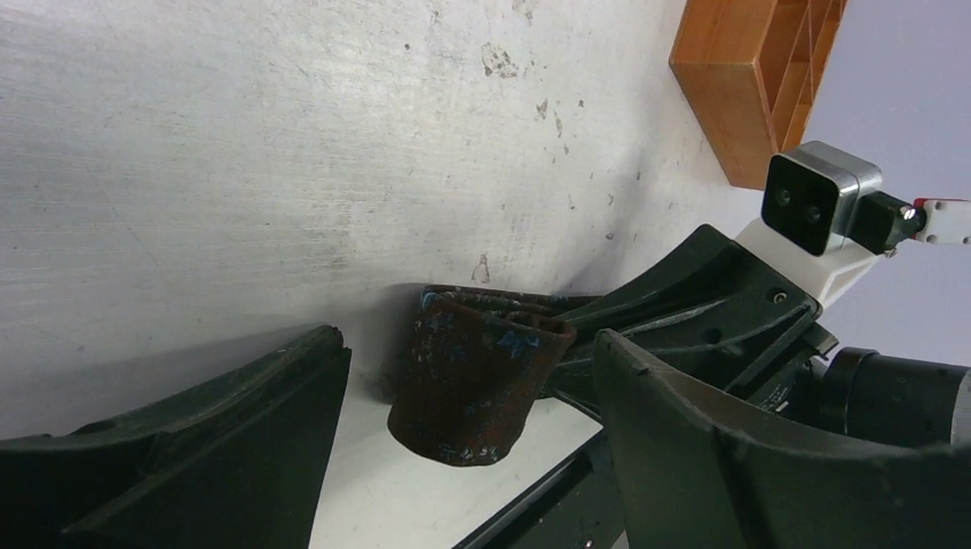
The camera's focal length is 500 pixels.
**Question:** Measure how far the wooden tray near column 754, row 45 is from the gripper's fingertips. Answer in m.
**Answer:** Approximately 0.245 m.

